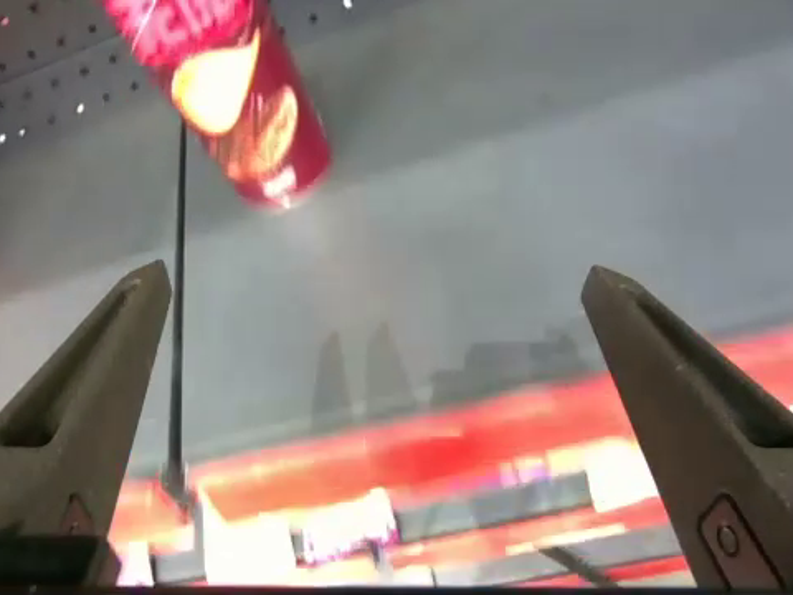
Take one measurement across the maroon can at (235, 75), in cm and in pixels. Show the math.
Real size ≈ 6.2 cm
Edge pixels: (182, 115), (282, 40)
Apparent size = √((282 - 182)² + (115 - 40)²) = 125 px
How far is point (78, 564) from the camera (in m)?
0.06
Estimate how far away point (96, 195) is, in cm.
38.1
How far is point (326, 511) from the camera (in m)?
0.26
